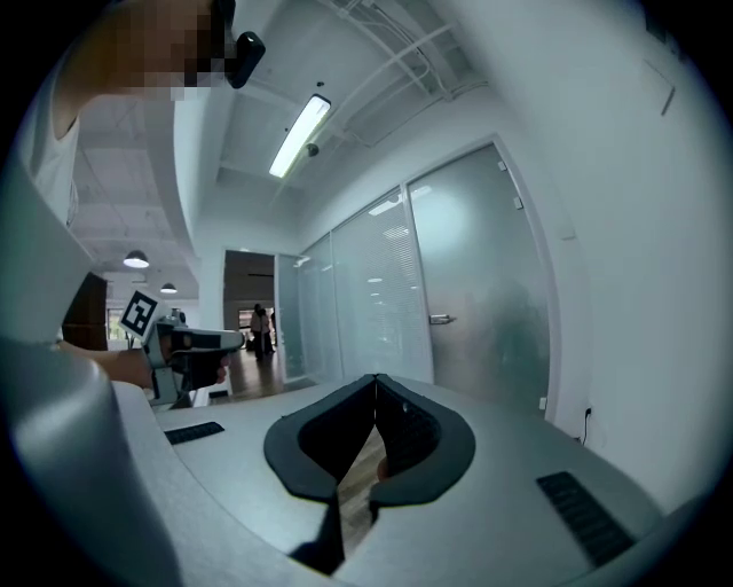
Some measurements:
Question: Quick one: pixel <228, 184> nearer the lens than the handle at <441, 319>?
Answer: No.

Question: Please report the distance between the lens and pixel <324, 278>.
Answer: Approx. 2.38 m.

Question: What is the depth value of pixel <340, 245>?
Answer: Approx. 2.14 m.

Question: Assess if pixel <417, 358> is at a larger distance from the camera than pixel <250, 188>.
Answer: No.

Question: Depth to pixel <302, 206>, please.
Answer: Approx. 3.04 m.

Question: please estimate depth for pixel <301, 292>
Answer: Approx. 2.92 m.

Question: What's the straight distance from pixel <301, 292> over to the handle at <441, 319>?
Answer: Approx. 2.42 m.

